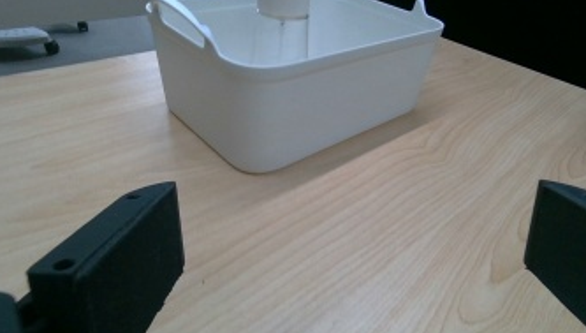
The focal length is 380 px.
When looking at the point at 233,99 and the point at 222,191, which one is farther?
the point at 222,191

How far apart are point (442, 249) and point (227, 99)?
7.35 inches

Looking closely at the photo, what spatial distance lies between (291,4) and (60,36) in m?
2.25

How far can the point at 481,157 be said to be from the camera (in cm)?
36.4

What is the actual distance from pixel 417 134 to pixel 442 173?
0.07 meters

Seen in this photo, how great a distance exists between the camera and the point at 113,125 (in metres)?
0.36

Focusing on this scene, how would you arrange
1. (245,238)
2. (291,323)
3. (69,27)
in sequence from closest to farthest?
(291,323) < (245,238) < (69,27)

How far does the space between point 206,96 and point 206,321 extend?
17.0 centimetres

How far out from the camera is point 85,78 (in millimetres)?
427

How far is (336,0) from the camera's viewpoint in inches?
18.82

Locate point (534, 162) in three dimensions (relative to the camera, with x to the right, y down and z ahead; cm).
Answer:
(23.8, -0.3, 36.4)

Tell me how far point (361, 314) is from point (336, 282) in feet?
0.08

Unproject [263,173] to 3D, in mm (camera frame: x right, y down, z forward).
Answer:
(-24, 6, 317)

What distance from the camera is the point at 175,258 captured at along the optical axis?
3.52 inches

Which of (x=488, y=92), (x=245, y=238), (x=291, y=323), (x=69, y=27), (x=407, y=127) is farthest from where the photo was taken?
(x=69, y=27)

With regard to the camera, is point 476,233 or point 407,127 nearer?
point 476,233

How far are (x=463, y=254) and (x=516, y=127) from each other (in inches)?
9.22

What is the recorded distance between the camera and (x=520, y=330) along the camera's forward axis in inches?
8.51

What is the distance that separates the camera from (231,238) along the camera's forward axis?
25.8 cm

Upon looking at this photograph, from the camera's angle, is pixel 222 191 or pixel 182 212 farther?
pixel 222 191

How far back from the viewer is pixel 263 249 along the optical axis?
25.3 centimetres

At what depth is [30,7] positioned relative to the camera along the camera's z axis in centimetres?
131.1

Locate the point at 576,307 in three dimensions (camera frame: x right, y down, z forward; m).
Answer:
(0.061, 0.030, 0.078)
